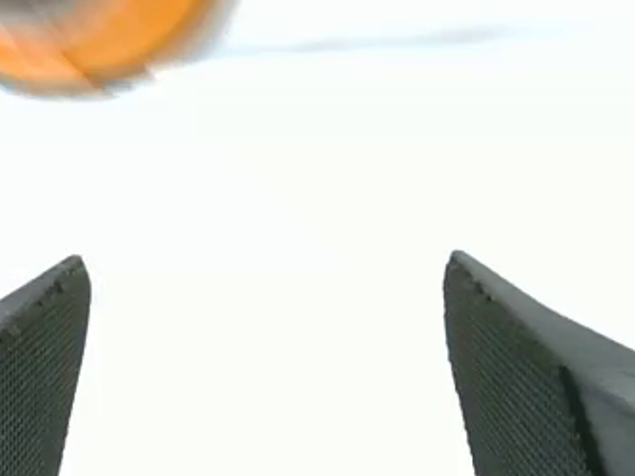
Tell me how far into the scene the spot at pixel <48, 199> sits, measured from the camera. Roughly is fine.
roughly 0.32 meters

Find the depth of the spot at pixel <345, 463>. Roughly is fine.
roughly 0.36 meters

Now determine: the spot at pixel <35, 425> or the spot at pixel <479, 127>, which is farther from the camera?
the spot at pixel <479, 127>

Under 0.15 meters from the camera, the spot at pixel <289, 127>? Write 1 for yes and 0 for no.
0

Measure the straight-line distance from the spot at pixel <345, 463> to the spot at pixel <479, 127>. Roughly is fine.
roughly 0.17 meters

Work out how far the spot at pixel <276, 276> is from the camera's viewpoint. Roughly is fine.
roughly 0.34 meters

